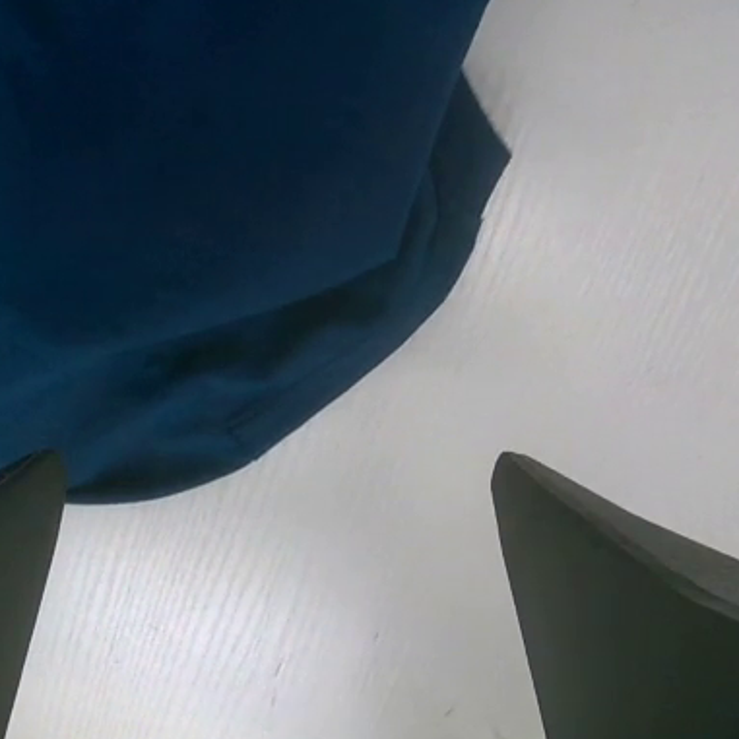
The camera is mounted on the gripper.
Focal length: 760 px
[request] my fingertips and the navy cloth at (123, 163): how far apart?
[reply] ~5.4 in
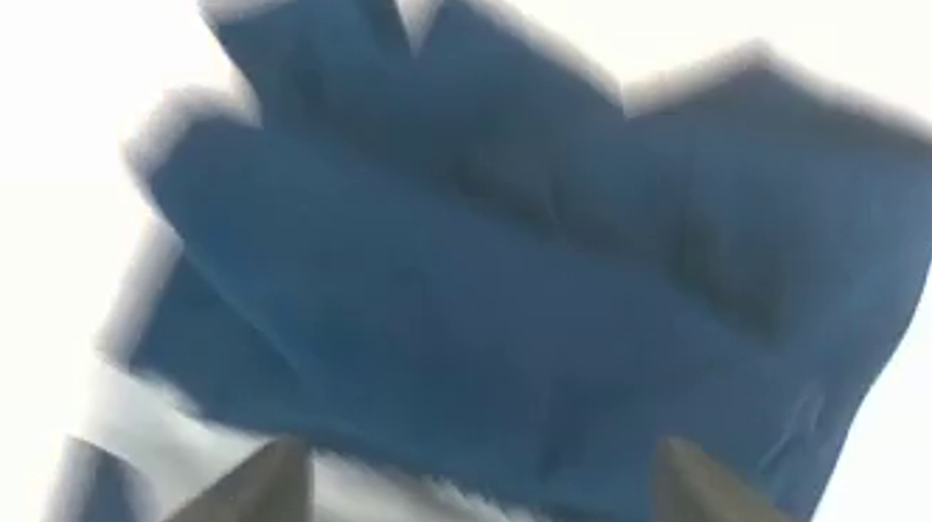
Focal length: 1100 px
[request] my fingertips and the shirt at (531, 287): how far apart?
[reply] ~4.1 in
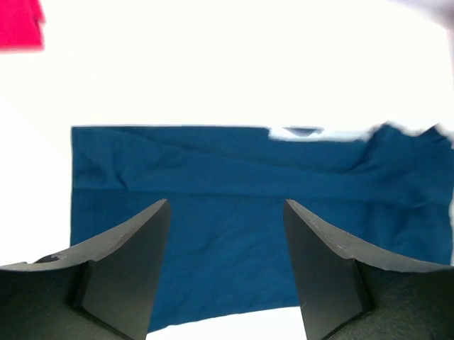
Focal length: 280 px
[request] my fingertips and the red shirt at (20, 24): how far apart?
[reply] ~14.7 in
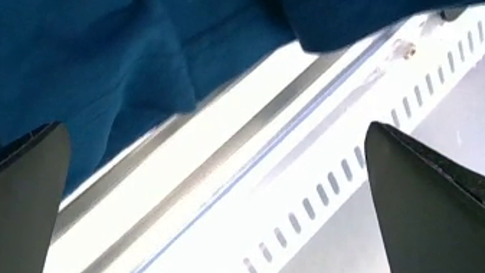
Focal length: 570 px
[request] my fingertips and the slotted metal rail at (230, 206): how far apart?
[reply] ~5.0 in
